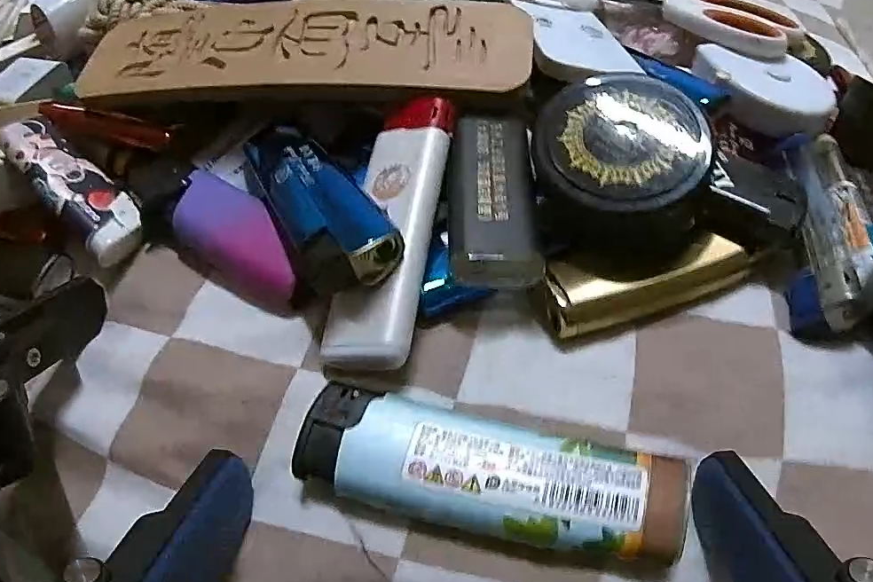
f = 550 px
Q: To crop away whatever lies beyond the orange-handled scissors, on the side opposite the pale blue lighter, which edge of the image would you trim, left or right?
A: right
Q: If a scanner swept across the photo starting from its left edge, which would it reach first, the orange-handled scissors or the pale blue lighter?
A: the pale blue lighter
Q: If a flash went off at the camera, which object would its light reach last, the orange-handled scissors or the pale blue lighter?
A: the orange-handled scissors
